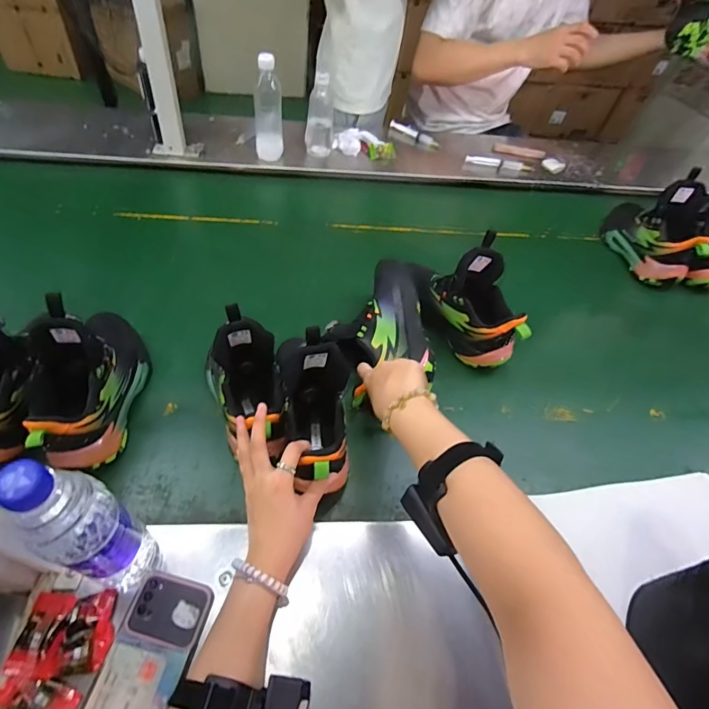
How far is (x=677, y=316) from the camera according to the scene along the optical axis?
0.86m

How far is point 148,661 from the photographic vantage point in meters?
0.36

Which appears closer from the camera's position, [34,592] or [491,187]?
[34,592]

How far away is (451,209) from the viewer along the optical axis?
3.690 ft

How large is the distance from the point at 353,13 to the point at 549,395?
2.973 ft

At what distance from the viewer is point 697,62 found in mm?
1340

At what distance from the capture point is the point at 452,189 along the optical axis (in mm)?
1104

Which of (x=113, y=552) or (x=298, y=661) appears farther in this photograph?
(x=298, y=661)

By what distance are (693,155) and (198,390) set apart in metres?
1.61

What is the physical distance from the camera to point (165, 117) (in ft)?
2.83

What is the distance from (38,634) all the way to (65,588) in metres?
0.05

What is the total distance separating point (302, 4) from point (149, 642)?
9.523 ft

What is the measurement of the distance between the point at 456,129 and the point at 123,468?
1.28m

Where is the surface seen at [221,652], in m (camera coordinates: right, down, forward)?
(-0.117, 0.259, 0.338)

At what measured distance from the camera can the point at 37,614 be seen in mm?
359

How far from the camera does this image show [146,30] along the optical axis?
753mm

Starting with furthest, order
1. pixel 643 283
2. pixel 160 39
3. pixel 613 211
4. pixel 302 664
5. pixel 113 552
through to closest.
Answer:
pixel 613 211 > pixel 643 283 > pixel 160 39 > pixel 302 664 > pixel 113 552

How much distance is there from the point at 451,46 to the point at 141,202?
2.782ft

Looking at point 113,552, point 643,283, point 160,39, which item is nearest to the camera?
point 113,552

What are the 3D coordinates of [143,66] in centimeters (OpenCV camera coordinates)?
(-41.6, -55.6, 80.2)

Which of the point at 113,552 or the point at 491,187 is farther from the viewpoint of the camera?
the point at 491,187

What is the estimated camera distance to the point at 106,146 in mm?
946

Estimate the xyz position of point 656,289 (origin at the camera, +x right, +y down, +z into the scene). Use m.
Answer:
(0.592, -0.123, 0.877)
